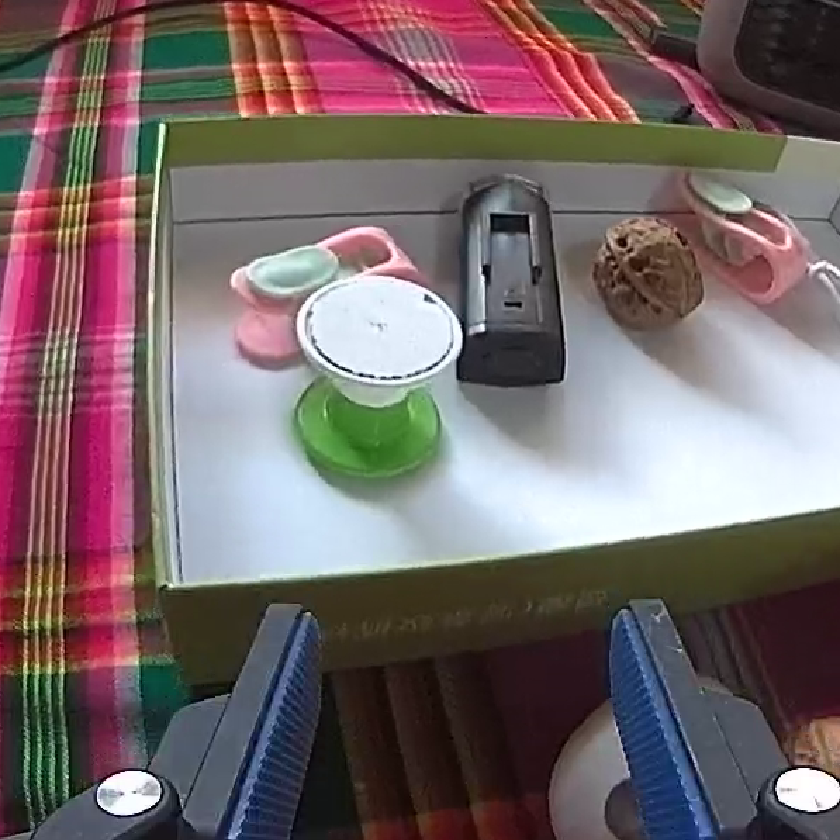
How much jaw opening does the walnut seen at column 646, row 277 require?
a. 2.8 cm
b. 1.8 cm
a.
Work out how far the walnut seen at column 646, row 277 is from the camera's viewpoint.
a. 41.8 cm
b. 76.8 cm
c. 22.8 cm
c.
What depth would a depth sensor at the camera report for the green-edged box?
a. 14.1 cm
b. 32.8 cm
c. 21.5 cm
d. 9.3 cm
c.
